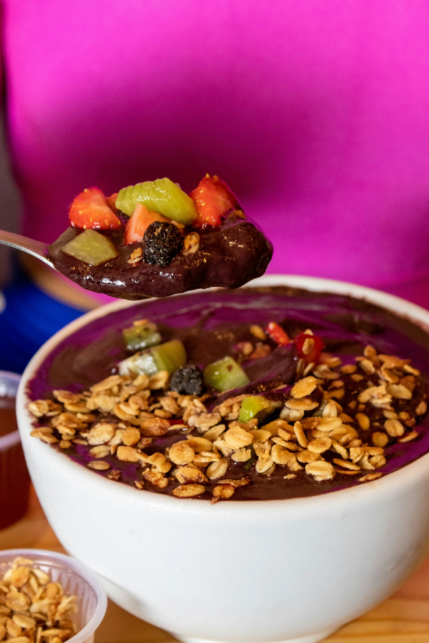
### Would you say the red fruit piece at (212, 202) is wider than 0.029 m? True or false?
False.

### From the image, estimate how long the kiwi chunk at (158, 200) really is. Roughly is fine.
0.02 m.

### What's the depth to the red fruit piece at (212, 202)? Roughly is fine.
0.29 m.

